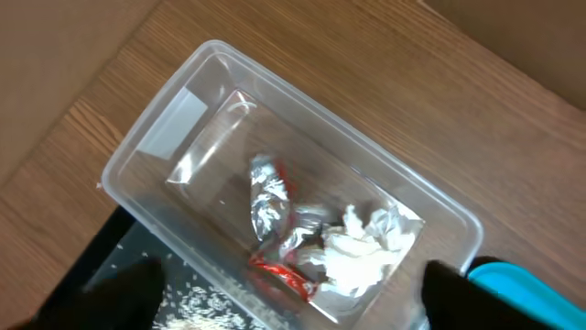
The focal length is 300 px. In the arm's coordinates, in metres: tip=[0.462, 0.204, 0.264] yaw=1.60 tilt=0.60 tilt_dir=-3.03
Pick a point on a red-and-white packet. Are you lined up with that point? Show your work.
Red-and-white packet: pixel (285, 274)
Spot straight below the gripper: (304, 225)
Gap right in the image ~ -0.021 m
Gap up in the image ~ -0.055 m
Image right, in the arm's axes = (cos(yaw), sin(yaw)) = (cos(1.60), sin(1.60)) = (-0.029, 1.000)
Image up, in the arm's axes = (-sin(yaw), cos(yaw)) = (-1.000, -0.029)
Move = gap right * image right + gap up * image up = -0.021 * (-0.029, 1.000) + (-0.055) * (-1.000, -0.029) = (0.056, -0.019) m
Target = tip + move = (0.462, 0.204) + (0.056, -0.019) = (0.518, 0.185) m
Length of the move = sqrt(0.056**2 + (-0.019)**2) = 0.059 m
Lined up (within 0.02 m)? 0.059 >= 0.02, so no
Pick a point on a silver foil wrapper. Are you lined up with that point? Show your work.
Silver foil wrapper: pixel (270, 196)
Spot straight below the gripper: (304, 225)
Gap right in the image ~ -0.037 m
Gap up in the image ~ 0.032 m
Image right, in the arm's axes = (cos(yaw), sin(yaw)) = (cos(1.60), sin(1.60)) = (-0.029, 1.000)
Image up, in the arm's axes = (-sin(yaw), cos(yaw)) = (-1.000, -0.029)
Move = gap right * image right + gap up * image up = -0.037 * (-0.029, 1.000) + 0.032 * (-1.000, -0.029) = (-0.031, -0.038) m
Target = tip + move = (0.462, 0.204) + (-0.031, -0.038) = (0.431, 0.166) m
Length of the move = sqrt((-0.031)**2 + (-0.038)**2) = 0.049 m
Lined up (within 0.02 m)? 0.049 >= 0.02, so no
